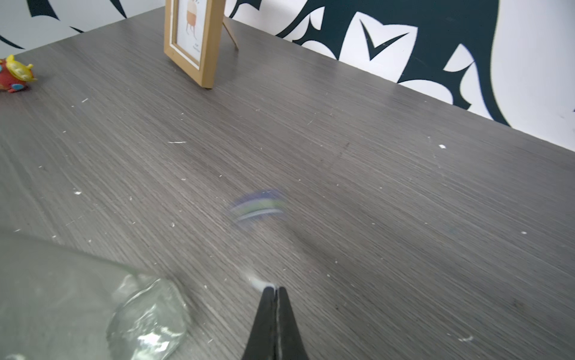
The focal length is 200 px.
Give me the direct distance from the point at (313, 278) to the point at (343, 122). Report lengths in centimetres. about 21.1 cm
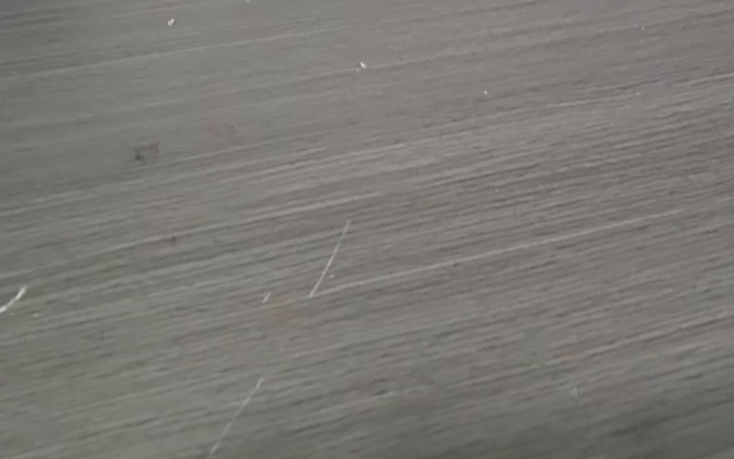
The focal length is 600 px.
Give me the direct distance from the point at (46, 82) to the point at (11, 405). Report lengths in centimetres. about 13.5 cm
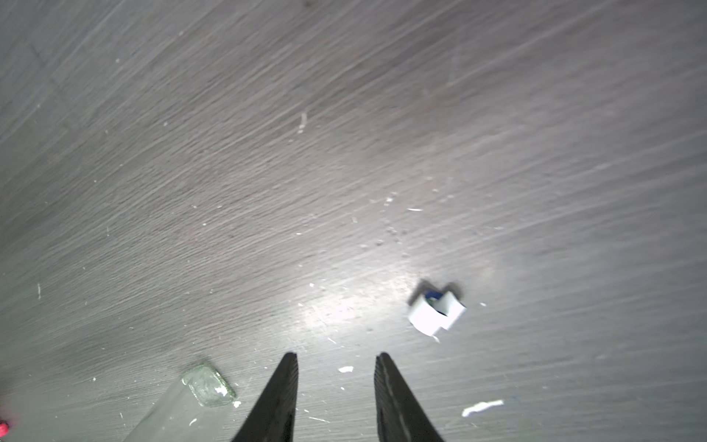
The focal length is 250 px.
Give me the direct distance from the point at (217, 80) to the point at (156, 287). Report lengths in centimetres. about 18.5 cm
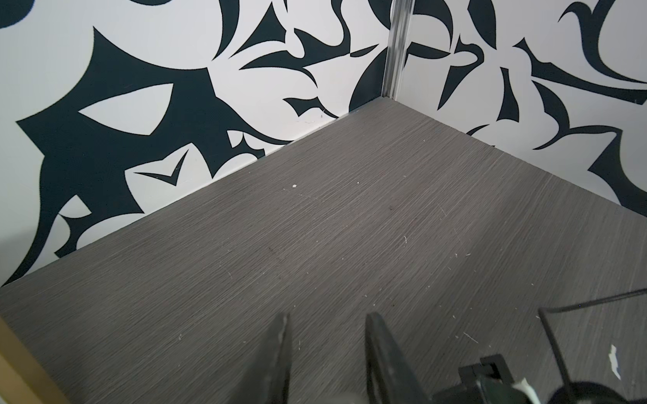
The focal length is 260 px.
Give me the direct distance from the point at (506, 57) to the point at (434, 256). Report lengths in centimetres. about 41.5 cm
